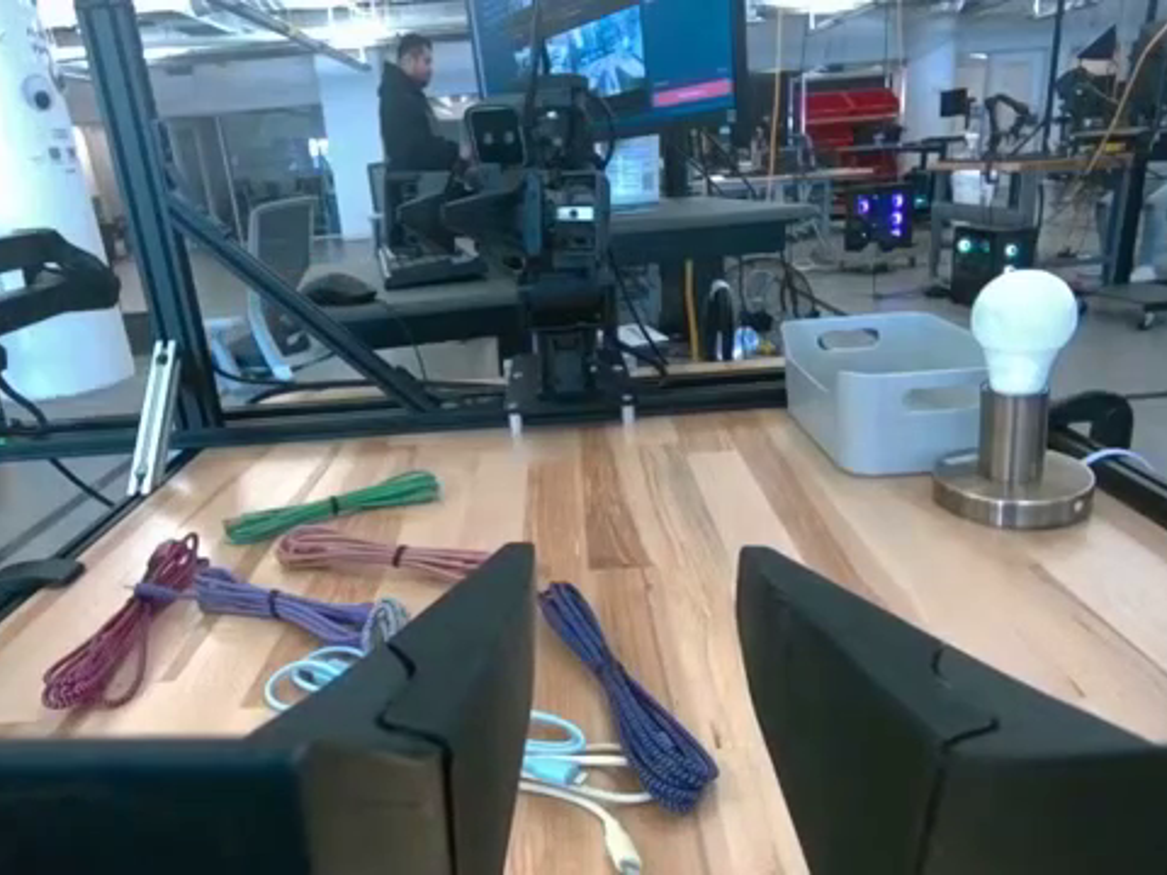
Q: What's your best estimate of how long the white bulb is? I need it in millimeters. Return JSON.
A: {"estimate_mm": 78}
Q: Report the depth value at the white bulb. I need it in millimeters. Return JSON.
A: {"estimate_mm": 485}
